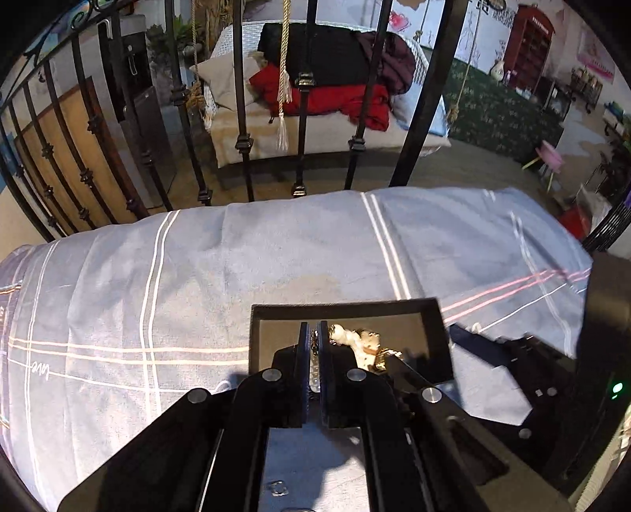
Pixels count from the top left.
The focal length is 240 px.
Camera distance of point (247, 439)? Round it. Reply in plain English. Seen from the camera, point (247, 439) lies at a depth of 5 centimeters.
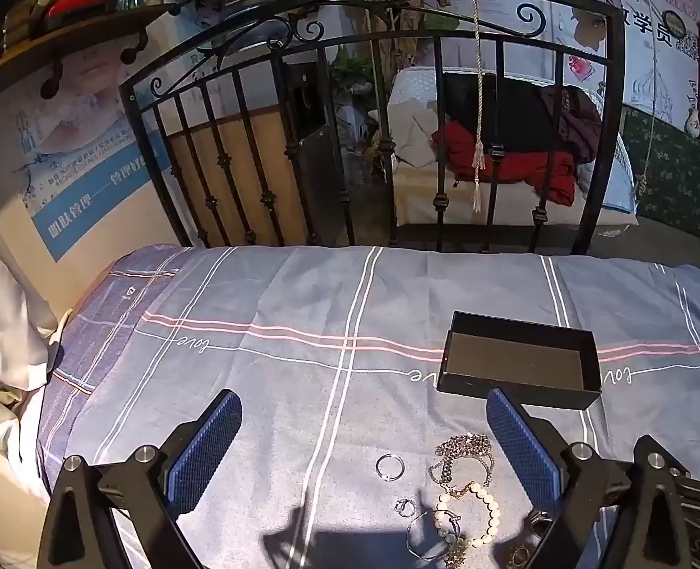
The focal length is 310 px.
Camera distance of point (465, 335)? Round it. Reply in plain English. Seen from the camera, point (465, 335) lies at a depth of 38 centimeters.
